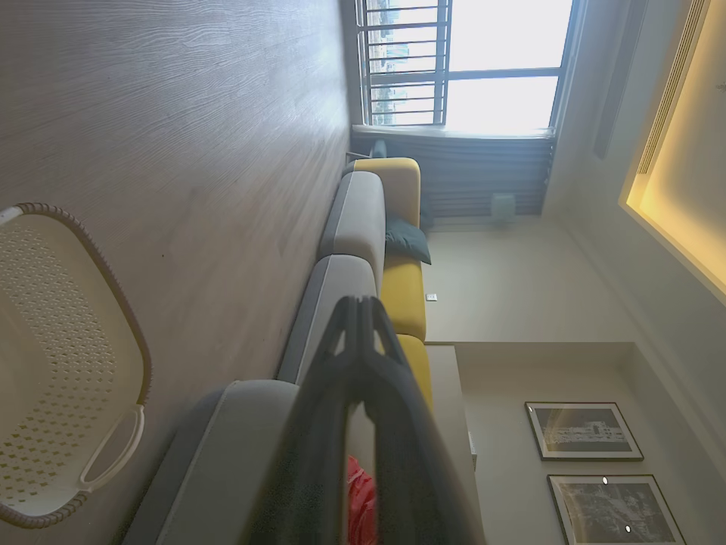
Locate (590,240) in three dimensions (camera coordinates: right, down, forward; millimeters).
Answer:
(2450, -348, 3908)

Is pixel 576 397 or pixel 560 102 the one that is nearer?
pixel 576 397

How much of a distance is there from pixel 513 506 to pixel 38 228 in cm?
262.7

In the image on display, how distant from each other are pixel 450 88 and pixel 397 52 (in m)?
0.710

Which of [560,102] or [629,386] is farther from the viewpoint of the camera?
[560,102]

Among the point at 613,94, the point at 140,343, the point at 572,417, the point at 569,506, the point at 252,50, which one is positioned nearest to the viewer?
the point at 140,343

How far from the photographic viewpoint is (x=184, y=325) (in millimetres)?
862

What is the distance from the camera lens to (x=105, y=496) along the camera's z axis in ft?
2.034

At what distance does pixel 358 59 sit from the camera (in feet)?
11.519

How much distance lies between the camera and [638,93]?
10.476ft

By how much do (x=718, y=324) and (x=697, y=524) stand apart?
1.257 meters

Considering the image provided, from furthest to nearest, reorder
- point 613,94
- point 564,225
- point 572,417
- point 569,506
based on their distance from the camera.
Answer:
point 564,225 → point 613,94 → point 572,417 → point 569,506

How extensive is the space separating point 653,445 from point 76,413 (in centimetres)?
323.9

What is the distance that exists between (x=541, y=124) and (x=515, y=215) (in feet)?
3.579

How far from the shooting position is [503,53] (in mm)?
3747

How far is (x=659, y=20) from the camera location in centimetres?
288.7

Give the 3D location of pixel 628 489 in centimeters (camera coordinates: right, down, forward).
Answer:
(165.3, 135.7, 225.0)

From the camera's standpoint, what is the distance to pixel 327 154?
2.542 meters

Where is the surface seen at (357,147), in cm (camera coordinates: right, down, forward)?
(-6.5, -129.3, 376.5)

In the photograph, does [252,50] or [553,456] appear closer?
[252,50]

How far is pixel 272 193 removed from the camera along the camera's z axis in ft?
4.788

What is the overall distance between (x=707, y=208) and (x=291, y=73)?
3077mm

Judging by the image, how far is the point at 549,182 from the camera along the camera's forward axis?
4.164m
